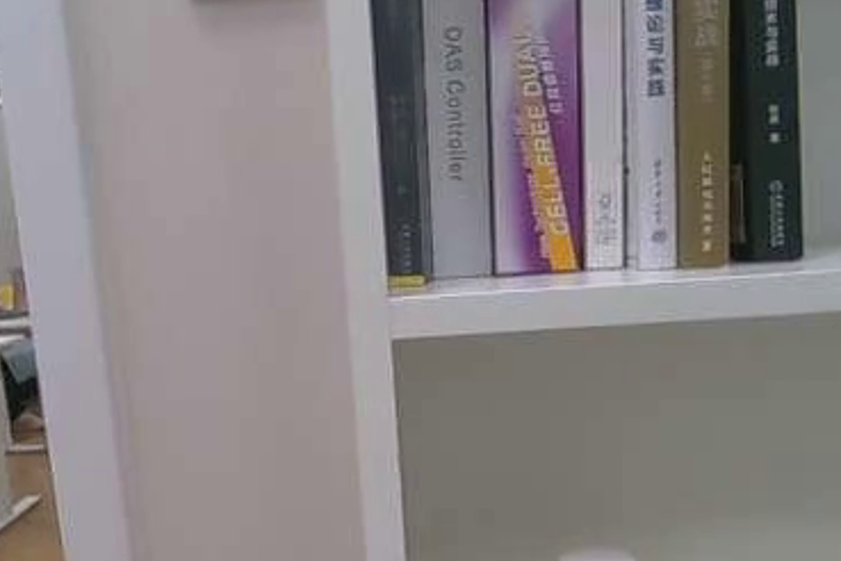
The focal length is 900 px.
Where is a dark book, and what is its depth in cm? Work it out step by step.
Pixel: (769, 83)
Endpoints: (735, 47), (796, 47)
Apparent size = 796 - 735 = 61 px
Real size ≈ 2.7 cm
Depth = focal length * real size / apparent size = 900 * 2.7 / 61 = 39.8 cm
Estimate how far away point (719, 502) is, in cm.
64.1
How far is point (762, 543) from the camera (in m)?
0.645
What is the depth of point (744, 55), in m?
0.407
